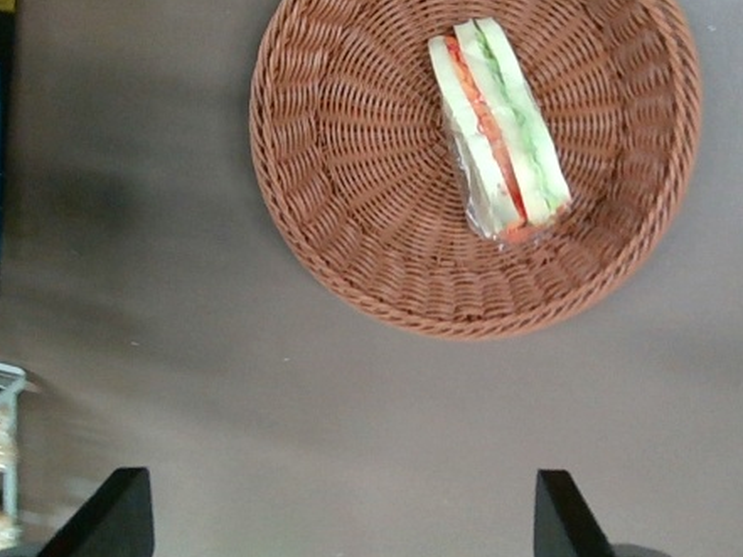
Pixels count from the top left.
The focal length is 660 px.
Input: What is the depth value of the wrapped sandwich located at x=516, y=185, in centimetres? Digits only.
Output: 38.0
